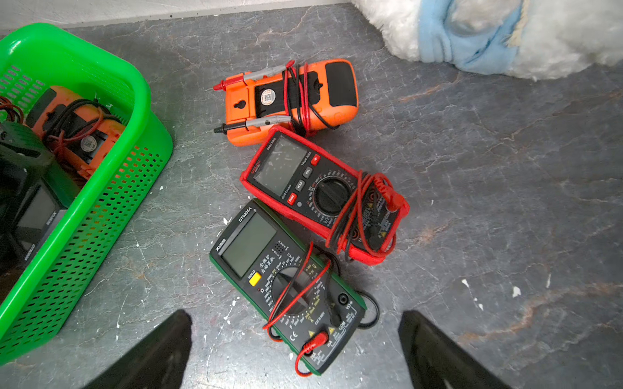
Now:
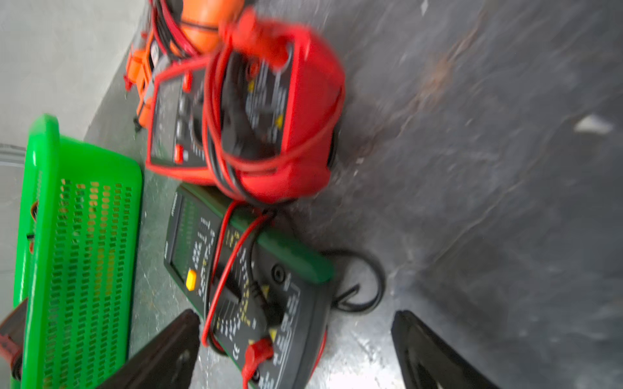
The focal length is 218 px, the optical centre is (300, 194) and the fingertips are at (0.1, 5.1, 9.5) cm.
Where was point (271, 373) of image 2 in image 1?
[323, 351]
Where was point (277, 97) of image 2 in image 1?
[386, 222]
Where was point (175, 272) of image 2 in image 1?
[226, 265]
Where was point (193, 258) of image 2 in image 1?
[261, 264]
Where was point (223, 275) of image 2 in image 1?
[305, 289]
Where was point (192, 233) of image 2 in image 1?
[263, 246]
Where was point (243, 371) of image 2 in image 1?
[303, 348]
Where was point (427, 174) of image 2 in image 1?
[412, 273]
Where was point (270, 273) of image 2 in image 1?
[337, 297]
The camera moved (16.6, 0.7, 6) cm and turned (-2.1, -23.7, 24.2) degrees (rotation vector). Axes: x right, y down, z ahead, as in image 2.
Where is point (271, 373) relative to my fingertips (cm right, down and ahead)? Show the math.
In image 1: (323, 351)
Lens distortion: small
With the camera's turn undone = (323, 351) rotated by (2.1, 23.7, -24.2) degrees = (498, 323)
Shift in x = 498 − 271 = 227 px
Pixels from centre = 498 − 300 = 198 px
Depth = (focal length × move right − pixels from centre × move ahead) ÷ shift = (218 × 16.6 − 198 × 6) ÷ 227 = (3618.8 − 1188) ÷ 227 = 2430.8 ÷ 227 = 10.7 cm
Right of the camera ≈ -1.4 cm
Down from the camera ≈ 8.2 cm
Offset = (right, down, depth) − fingertips = (-1.4, 8.2, 10.7) − (0.1, 5.1, 9.5) = (-1.5, 3.1, 1.2) cm
Between the fingers? no
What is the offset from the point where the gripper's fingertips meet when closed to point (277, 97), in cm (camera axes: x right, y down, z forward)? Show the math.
In image 1: (386, 222)
Lens distortion: small
With the camera's turn undone = (386, 222) rotated by (2.1, 23.7, -24.2) degrees = (521, 149)
Shift in x = 521 − 277 = 244 px
Pixels from centre = 521 − 300 = 221 px
Depth = (focal length × move right − pixels from centre × move ahead) ÷ shift = (218 × 16.6 − 221 × 6) ÷ 244 = (3618.8 − 1326) ÷ 244 = 2292.8 ÷ 244 = 9.4 cm
Right of the camera ≈ -1.0 cm
Down from the camera ≈ -3.9 cm
Offset = (right, down, depth) − fingertips = (-1.0, -3.9, 9.4) − (0.1, 5.1, 9.5) = (-1.1, -9.0, -0.1) cm
Between the fingers? no
